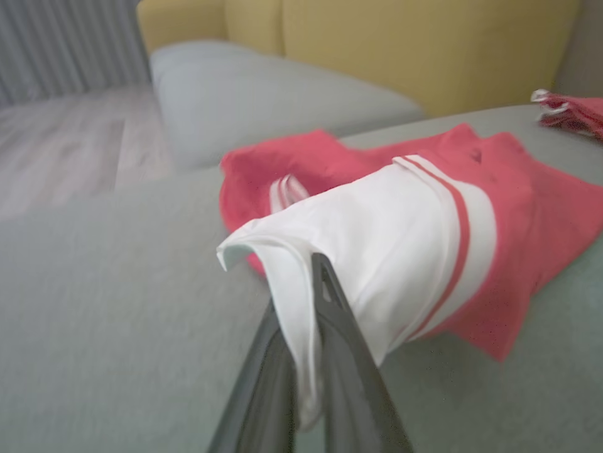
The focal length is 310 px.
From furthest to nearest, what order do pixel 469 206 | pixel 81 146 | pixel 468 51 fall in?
pixel 81 146 > pixel 468 51 > pixel 469 206

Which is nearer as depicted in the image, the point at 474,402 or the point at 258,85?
the point at 474,402

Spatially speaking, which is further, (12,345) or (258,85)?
(258,85)

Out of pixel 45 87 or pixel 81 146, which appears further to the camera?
pixel 45 87

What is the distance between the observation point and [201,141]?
23.19 inches

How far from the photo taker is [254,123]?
1.999 feet

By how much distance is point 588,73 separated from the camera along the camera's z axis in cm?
67.6

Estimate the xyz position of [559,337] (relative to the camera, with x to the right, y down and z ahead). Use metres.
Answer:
(0.153, 0.065, 0.170)

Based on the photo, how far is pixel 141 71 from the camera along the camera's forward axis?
3.126m

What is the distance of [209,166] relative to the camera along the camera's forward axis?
55.7cm

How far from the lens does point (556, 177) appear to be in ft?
0.913

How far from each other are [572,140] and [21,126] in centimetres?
297.0

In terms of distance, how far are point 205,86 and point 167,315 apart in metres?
0.831

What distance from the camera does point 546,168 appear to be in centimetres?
29.2

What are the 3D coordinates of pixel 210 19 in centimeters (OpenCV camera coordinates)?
(-69.1, -157.2, 237.0)

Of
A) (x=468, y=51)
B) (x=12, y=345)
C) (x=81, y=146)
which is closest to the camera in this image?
(x=12, y=345)

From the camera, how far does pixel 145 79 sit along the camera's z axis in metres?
3.164

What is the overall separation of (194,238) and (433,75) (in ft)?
2.312

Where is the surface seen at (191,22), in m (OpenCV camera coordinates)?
(-0.831, -1.539, 2.346)

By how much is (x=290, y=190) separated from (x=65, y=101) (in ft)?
11.108

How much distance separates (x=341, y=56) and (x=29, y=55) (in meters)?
3.184

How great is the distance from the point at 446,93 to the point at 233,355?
748 millimetres

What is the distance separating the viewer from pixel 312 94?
0.710 m
